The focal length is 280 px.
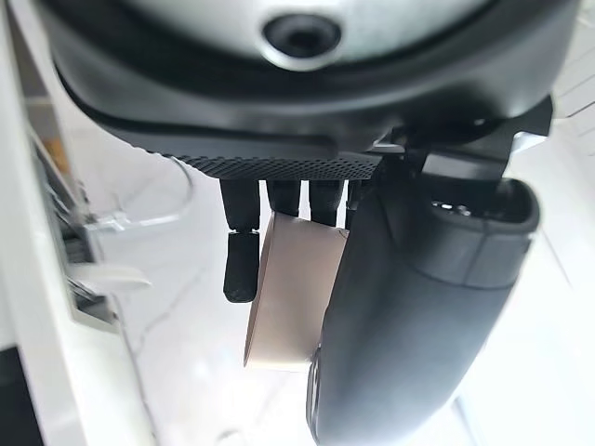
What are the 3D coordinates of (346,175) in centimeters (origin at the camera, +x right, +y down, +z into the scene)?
(1.5, -2.4, 11.5)

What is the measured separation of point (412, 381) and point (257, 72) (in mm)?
78

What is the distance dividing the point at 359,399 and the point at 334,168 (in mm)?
73

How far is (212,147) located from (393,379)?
0.235 ft

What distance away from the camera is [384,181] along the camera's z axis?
63 mm

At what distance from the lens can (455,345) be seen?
66 millimetres

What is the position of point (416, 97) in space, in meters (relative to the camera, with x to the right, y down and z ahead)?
(0.018, -0.023, 0.048)

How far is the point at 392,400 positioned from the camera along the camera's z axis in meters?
0.075

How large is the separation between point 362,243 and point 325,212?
9.4cm

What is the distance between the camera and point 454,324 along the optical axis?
64 mm

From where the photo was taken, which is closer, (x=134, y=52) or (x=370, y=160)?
(x=134, y=52)

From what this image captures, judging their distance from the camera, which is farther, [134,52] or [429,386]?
[429,386]

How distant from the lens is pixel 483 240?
5.4 cm

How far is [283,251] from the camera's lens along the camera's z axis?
139mm

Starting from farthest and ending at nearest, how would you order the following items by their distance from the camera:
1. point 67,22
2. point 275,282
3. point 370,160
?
point 275,282 > point 370,160 > point 67,22

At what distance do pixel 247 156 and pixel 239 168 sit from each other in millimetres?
33

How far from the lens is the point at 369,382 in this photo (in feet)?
0.247

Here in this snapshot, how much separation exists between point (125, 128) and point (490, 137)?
2.81 inches

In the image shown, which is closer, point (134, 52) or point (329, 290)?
point (134, 52)

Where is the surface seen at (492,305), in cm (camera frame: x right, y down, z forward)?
(3.9, 1.5, 6.0)

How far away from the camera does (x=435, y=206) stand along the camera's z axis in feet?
0.179

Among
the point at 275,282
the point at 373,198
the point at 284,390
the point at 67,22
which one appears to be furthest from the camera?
the point at 284,390

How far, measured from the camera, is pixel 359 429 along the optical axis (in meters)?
0.082
